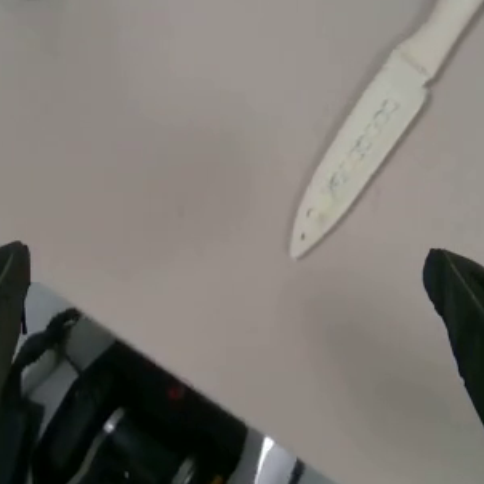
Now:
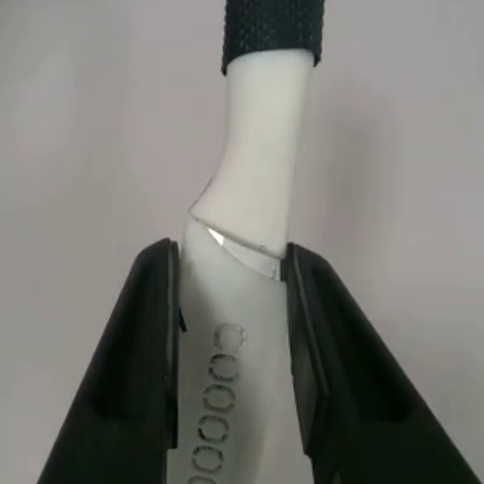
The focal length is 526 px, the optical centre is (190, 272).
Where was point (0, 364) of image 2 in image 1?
[233, 101]
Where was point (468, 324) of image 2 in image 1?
out of view
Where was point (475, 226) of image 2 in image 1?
out of view
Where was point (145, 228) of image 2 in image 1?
out of view
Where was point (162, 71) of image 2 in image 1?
out of view
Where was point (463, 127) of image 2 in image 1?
out of view
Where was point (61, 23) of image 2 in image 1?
out of view
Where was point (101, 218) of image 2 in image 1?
out of view
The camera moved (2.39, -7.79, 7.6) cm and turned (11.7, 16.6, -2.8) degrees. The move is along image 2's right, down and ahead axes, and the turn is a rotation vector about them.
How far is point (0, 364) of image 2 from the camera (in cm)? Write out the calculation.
In image 1: (233, 101)
Lens distortion: small
With the camera's turn undone = (233, 101) rotated by (-11.7, -16.6, 2.8) degrees = (85, 211)
Disparity in y = 211 − 364 = -153 px
Pixels from centre = 211 − 272 = -61 px
Depth = (focal length × move down − pixels from centre × move ahead) / disparity = (526 × (-7.79) − (-61) × 7.6) / (-153) = (-4097.54 − (-463.6)) / (-153) = -3633.94 / (-153) = 23.8 cm
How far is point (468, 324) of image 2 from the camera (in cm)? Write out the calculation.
In image 1: out of view, so can't triangulate
Estimated depth ≈ 25.0 cm
